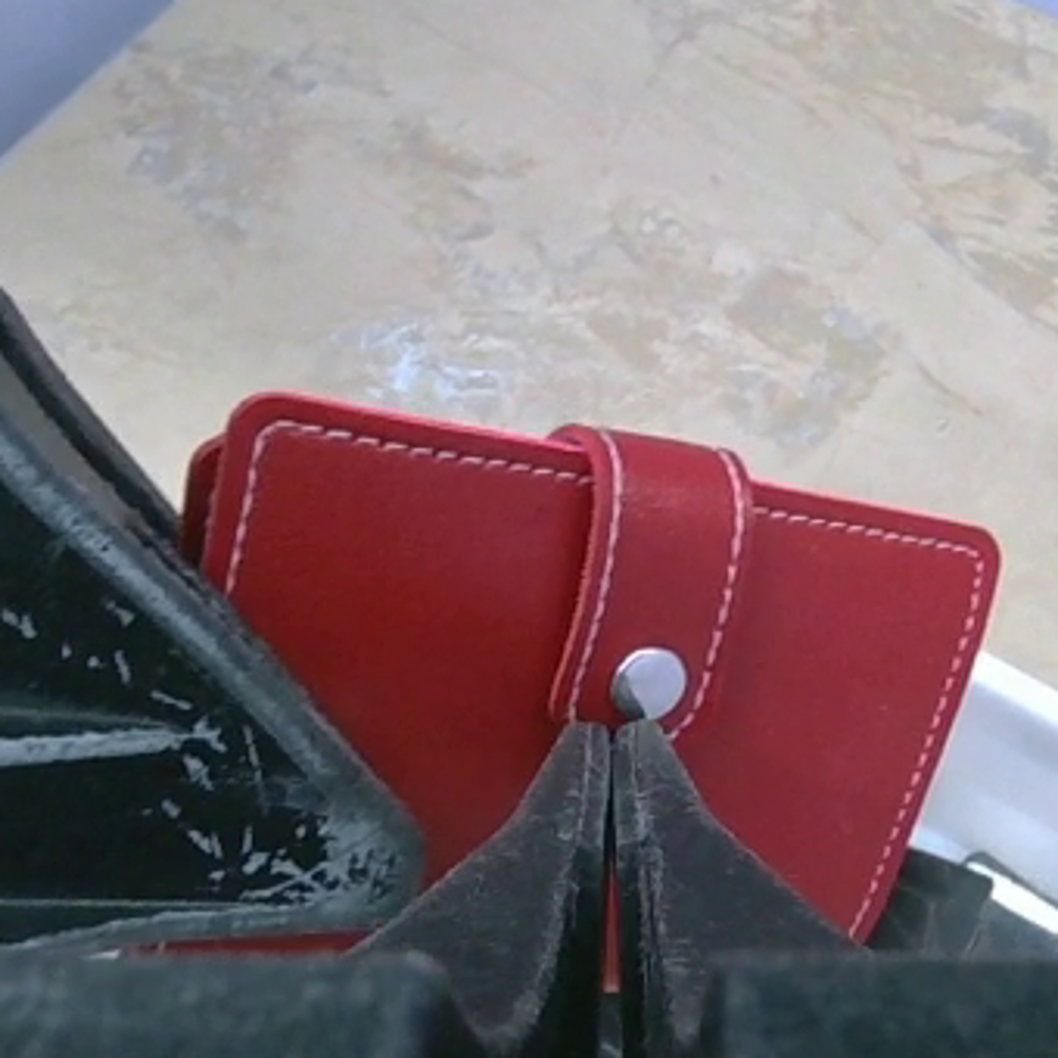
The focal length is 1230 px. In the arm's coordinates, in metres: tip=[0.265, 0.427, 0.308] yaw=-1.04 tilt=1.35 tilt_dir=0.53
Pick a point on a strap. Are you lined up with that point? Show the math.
Strap: at (673, 505)
Where the gripper would land if lowered straight down: (606, 1048)
Offset right in the image ~ 0.007 m
Offset up in the image ~ 0.022 m
Image right, in the arm's axes = (cos(yaw), sin(yaw)) = (cos(-1.04), sin(-1.04)) = (0.506, -0.862)
Image up, in the arm's axes = (-sin(yaw), cos(yaw)) = (0.862, 0.506)
Move = offset right * image right + offset up * image up = 0.007 * (0.506, -0.862) + 0.022 * (0.862, 0.506) = (0.023, 0.005) m
Target = tip + move = (0.265, 0.427) + (0.023, 0.005) = (0.288, 0.432) m
Length of the move = sqrt(0.023**2 + 0.005**2) = 0.024 m
Lined up (within 0.02 m)? 0.024 >= 0.02, so no
